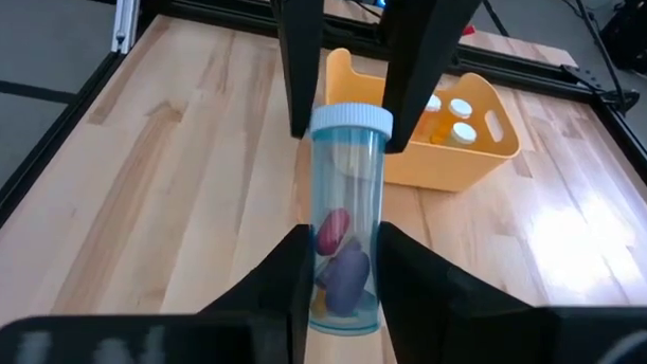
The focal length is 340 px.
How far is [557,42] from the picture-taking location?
2.763m

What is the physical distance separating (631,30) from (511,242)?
3.427 m

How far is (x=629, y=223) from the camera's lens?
0.427 metres

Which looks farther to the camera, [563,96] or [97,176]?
[563,96]

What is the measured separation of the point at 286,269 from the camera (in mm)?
74

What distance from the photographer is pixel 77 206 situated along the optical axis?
0.293m

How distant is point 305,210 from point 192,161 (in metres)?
0.126

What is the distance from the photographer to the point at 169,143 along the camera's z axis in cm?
35.7

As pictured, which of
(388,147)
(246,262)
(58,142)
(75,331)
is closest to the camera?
(75,331)

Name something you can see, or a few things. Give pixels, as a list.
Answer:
- yellow bin (487, 152)

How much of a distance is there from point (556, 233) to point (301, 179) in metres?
0.293

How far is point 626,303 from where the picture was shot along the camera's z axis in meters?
0.352

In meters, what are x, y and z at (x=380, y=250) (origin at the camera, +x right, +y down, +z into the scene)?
(0.015, 0.018, 0.094)

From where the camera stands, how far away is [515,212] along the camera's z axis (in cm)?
39.8

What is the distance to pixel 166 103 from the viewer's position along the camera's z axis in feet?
1.284

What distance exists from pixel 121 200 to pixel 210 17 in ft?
1.070

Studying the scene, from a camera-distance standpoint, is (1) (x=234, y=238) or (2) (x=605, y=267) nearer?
(1) (x=234, y=238)

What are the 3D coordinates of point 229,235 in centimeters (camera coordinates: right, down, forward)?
(-8.4, 4.8, 30.7)
